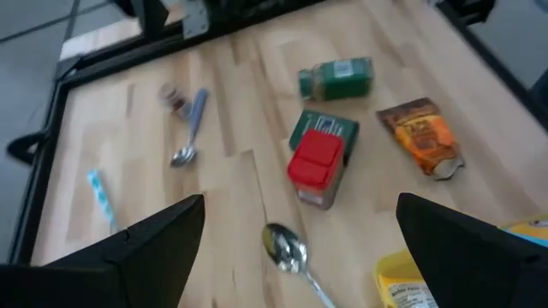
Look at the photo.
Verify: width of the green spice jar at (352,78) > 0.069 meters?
No.
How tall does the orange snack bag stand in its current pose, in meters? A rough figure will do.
Approx. 0.04 meters.
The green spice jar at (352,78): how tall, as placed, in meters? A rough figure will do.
Approx. 0.04 meters.
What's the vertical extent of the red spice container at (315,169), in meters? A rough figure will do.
Approx. 0.08 meters.
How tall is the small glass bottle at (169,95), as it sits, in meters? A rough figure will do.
Approx. 0.06 meters.
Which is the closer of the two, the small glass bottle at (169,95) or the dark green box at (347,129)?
The dark green box.
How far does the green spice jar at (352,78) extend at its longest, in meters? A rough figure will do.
Approx. 0.10 meters.
